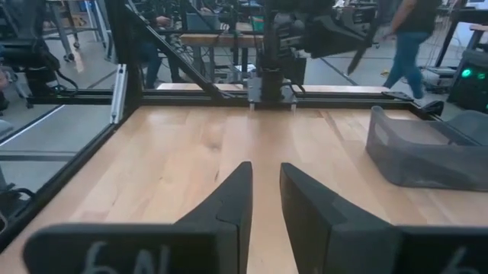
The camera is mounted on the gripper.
Question: Along the gripper's axis, how far is the grey bin at (x=428, y=153) ahead of the jaws? [centimeters]
Answer: 22.4 centimetres

Question: lateral offset of the grey bin at (x=428, y=153) from the gripper fingers? [centimeters]
Answer: right: 25.2 centimetres

